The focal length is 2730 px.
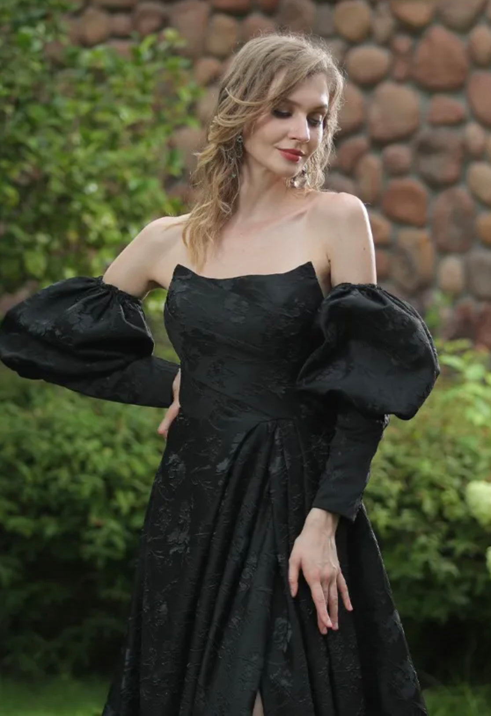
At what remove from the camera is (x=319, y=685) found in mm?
4805

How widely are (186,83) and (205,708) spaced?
759 cm

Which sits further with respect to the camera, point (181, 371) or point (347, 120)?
point (347, 120)

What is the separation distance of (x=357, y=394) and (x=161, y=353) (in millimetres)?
5832

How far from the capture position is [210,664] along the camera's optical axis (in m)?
4.91

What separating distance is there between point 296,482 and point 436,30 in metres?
7.47

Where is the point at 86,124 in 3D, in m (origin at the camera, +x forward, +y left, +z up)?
(10.24, 0.60, 0.88)

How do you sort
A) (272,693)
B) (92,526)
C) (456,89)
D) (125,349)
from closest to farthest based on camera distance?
(272,693) < (125,349) < (92,526) < (456,89)

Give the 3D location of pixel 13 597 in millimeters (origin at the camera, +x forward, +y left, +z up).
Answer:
(8422, 715, -740)

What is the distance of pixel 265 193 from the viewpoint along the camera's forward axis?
512cm

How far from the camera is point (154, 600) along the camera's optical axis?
5176mm

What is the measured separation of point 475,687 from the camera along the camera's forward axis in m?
8.54

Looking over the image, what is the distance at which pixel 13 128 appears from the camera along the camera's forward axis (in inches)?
380

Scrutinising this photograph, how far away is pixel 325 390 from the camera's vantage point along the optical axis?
4.74 meters

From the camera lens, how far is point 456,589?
792 cm

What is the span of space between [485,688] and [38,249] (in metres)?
2.50

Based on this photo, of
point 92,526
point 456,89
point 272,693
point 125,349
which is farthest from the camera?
point 456,89

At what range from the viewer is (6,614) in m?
8.51

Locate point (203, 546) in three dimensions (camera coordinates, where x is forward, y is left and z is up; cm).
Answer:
(500, 8, -35)

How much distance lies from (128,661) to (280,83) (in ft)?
4.12

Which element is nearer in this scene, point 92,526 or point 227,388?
point 227,388

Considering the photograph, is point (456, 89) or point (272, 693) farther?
point (456, 89)

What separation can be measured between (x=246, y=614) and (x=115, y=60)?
18.2 feet
